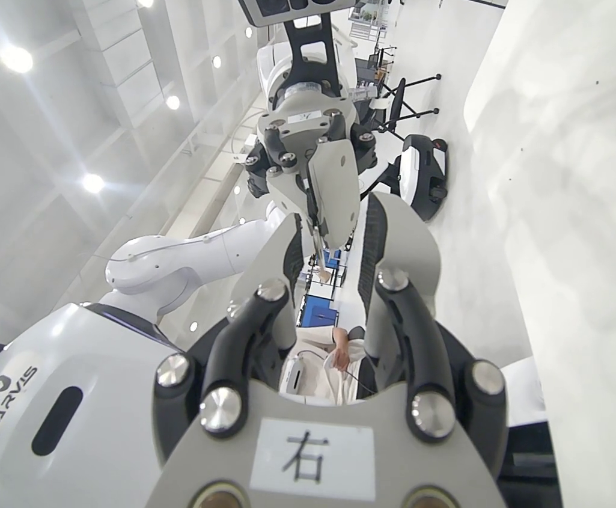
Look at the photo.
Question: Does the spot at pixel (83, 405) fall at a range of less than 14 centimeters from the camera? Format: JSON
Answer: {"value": false}

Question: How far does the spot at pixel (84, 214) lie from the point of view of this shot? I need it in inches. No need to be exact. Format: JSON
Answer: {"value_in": 138}

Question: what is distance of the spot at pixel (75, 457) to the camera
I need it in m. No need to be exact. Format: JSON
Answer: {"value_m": 0.31}

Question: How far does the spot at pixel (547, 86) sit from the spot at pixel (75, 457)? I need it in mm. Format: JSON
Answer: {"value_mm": 592}

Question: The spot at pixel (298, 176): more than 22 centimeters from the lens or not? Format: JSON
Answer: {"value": false}

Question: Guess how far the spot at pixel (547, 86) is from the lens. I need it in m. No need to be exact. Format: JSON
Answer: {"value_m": 0.23}

